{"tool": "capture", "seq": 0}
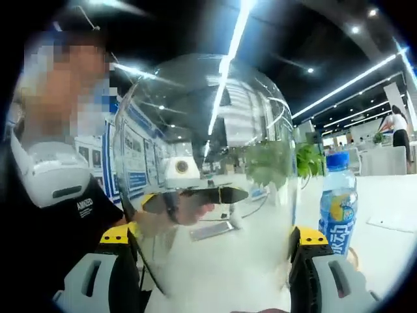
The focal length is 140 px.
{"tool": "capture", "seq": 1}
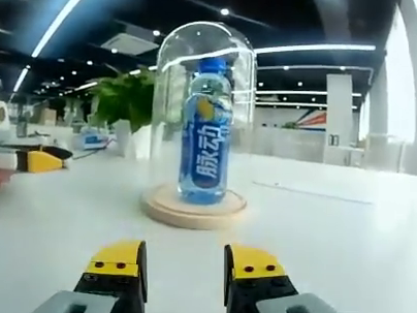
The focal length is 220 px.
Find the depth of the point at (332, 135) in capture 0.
4.03 m

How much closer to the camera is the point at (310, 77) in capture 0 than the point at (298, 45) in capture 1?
1.25 m

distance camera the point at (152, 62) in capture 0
1.81 m

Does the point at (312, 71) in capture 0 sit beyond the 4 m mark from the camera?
no

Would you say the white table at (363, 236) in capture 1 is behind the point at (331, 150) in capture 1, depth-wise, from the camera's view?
no

